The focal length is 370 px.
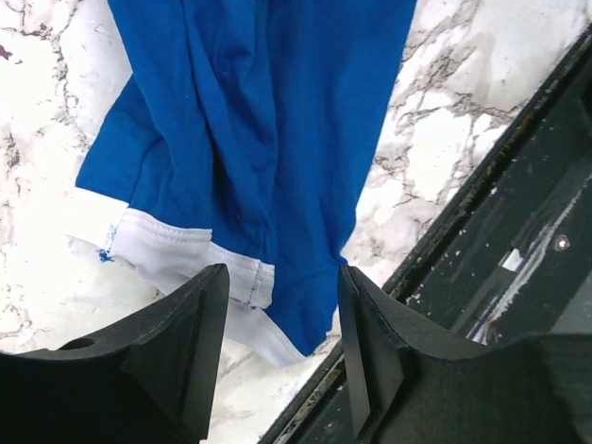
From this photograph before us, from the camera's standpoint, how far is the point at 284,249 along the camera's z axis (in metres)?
0.180

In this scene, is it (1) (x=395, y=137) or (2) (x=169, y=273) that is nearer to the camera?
(2) (x=169, y=273)

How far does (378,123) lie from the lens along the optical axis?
7.68 inches

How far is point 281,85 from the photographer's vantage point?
0.171m

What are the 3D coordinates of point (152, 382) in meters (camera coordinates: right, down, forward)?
(-0.028, 0.031, 0.071)

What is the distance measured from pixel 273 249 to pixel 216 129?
0.057 m

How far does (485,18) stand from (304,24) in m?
0.127

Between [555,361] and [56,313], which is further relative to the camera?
[56,313]

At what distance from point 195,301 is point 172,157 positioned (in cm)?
6.6

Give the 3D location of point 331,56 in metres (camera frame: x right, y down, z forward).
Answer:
(0.018, -0.081, 0.181)

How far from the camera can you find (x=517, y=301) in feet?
0.856

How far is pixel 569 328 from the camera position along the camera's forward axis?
285 mm

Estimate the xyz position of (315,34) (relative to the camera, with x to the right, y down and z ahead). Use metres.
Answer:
(0.009, -0.088, 0.175)

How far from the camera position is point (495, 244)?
0.252m

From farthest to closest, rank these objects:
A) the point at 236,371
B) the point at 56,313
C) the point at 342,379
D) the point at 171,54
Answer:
the point at 342,379 > the point at 236,371 > the point at 56,313 > the point at 171,54

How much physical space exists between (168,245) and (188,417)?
0.232ft

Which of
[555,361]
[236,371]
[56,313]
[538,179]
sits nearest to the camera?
[555,361]

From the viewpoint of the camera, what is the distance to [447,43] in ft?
0.709

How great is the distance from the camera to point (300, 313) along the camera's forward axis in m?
0.182

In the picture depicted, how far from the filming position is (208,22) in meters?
0.146

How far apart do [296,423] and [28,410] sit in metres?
0.204

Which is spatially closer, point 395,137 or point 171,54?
point 171,54

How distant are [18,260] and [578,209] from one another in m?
0.348
